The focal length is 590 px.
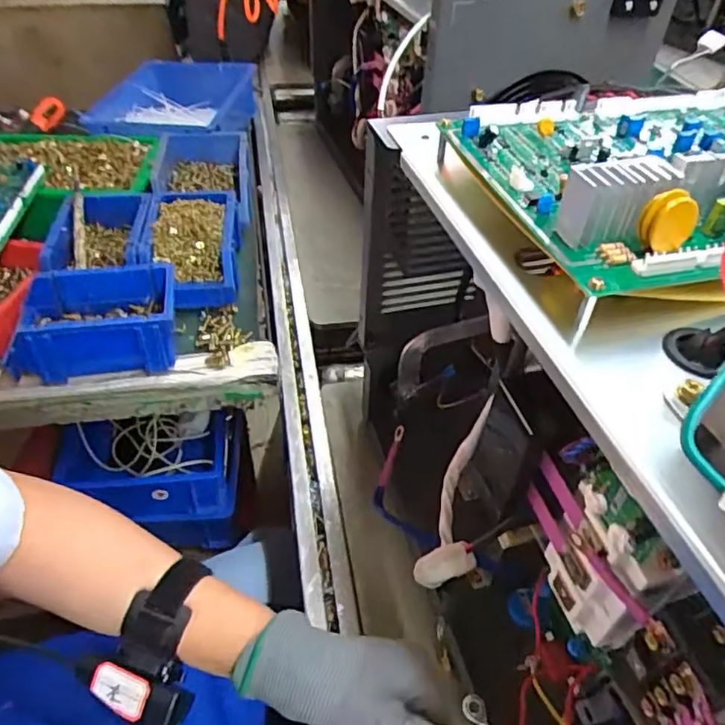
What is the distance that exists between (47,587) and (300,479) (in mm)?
230

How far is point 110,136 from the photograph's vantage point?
841 millimetres

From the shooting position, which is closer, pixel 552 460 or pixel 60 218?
pixel 552 460

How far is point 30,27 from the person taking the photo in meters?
1.54

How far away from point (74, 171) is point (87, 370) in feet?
1.20

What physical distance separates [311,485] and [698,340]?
0.38 m

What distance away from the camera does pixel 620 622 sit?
314 mm

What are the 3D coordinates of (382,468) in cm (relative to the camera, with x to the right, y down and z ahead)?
(1.8, 9.7, 54.0)

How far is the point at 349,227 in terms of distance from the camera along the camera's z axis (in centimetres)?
88.1

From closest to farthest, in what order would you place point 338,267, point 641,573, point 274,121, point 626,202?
1. point 626,202
2. point 641,573
3. point 338,267
4. point 274,121

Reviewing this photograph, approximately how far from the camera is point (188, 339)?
644 mm

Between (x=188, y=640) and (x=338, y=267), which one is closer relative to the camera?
(x=188, y=640)

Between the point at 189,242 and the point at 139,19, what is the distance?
1.22 meters

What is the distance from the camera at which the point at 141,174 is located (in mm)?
775

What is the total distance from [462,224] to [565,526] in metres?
0.18

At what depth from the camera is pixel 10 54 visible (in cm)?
161.5

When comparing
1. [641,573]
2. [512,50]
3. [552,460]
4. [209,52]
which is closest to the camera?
[641,573]

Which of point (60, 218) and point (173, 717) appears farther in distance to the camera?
point (60, 218)

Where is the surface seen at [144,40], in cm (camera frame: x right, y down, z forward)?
(-55.5, -81.9, 150.3)

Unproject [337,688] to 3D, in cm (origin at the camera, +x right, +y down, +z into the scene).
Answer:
(-1.4, 18.4, 33.4)

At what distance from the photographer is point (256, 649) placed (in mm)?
345

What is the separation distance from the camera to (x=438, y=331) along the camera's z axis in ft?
1.69

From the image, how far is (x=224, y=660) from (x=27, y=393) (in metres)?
0.35
